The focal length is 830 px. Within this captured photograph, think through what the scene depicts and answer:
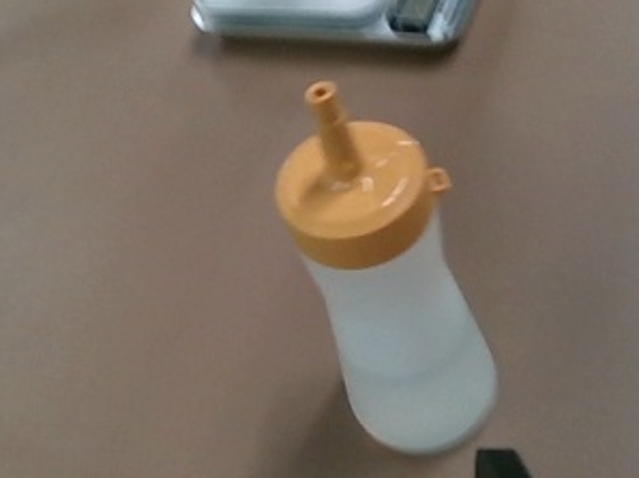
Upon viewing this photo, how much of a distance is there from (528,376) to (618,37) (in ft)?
0.78

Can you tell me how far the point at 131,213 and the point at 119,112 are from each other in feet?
0.33

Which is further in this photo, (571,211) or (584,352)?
(571,211)

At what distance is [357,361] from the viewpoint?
13.64 inches

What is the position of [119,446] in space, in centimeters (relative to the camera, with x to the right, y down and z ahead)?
(-10.3, 10.5, 43.1)

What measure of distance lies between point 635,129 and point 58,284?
1.151 feet

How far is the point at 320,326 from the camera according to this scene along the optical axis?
44.2 centimetres

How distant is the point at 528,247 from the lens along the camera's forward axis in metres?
0.44

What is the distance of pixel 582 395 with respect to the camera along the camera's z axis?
38.8 centimetres

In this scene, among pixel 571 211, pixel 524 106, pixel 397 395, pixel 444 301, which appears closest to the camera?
pixel 444 301

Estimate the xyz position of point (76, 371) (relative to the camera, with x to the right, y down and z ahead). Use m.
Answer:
(-0.135, 0.073, 0.465)

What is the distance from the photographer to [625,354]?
1.294 ft

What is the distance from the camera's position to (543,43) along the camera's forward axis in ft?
1.72

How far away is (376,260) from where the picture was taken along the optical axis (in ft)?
0.94

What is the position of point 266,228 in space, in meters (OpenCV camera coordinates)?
(-0.031, -0.007, 0.491)

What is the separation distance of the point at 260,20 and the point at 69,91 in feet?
0.53

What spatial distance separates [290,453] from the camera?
406 millimetres

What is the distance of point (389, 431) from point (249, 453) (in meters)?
0.07

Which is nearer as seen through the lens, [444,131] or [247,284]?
[247,284]

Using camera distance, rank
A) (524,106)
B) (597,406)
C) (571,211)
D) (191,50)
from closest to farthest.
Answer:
(597,406), (571,211), (524,106), (191,50)

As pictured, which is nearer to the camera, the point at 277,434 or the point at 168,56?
the point at 277,434

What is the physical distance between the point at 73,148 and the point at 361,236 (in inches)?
14.20

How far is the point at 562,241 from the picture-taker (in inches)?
17.23
